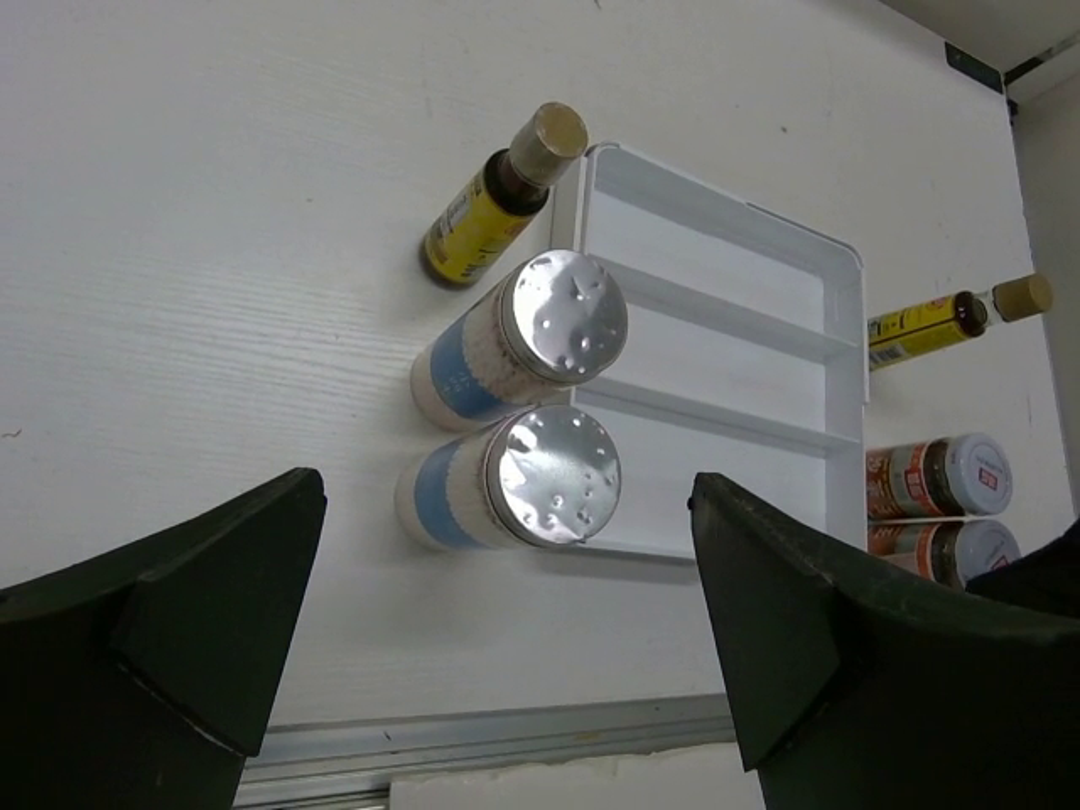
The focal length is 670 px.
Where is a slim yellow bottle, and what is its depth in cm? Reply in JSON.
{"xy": [508, 193], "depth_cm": 32.6}
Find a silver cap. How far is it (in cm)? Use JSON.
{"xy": [552, 456], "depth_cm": 26.5}
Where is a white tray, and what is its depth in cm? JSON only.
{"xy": [736, 380], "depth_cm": 51.0}
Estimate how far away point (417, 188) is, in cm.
42.7
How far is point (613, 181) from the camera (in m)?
0.474
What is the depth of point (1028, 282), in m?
0.451
